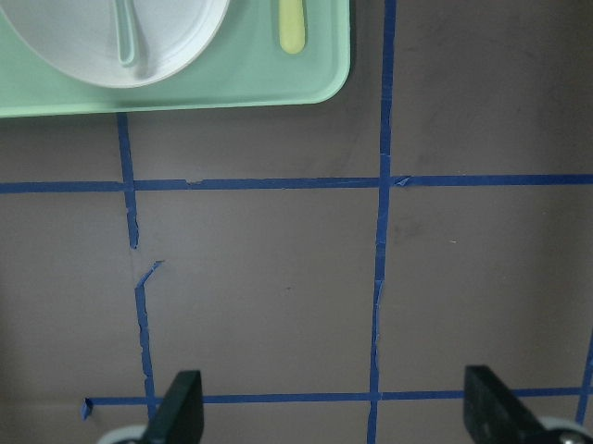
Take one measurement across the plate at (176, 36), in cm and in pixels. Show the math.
Physical size ≈ 15.2 cm
Edges: (24, 43), (208, 43)
Size in the image = 208 - 24 = 184 px
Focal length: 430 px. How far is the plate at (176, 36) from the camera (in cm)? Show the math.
Distance from the camera = focal length * physical size / size in the image = 430 * 15.2 / 184 = 35.5 cm
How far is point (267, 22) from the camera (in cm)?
37.2
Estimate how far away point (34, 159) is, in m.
0.400
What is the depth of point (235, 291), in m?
0.437
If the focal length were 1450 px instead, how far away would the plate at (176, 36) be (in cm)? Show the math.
Distance from the camera = focal length * physical size / size in the image = 1450 * 15.2 / 184 = 119.8 cm
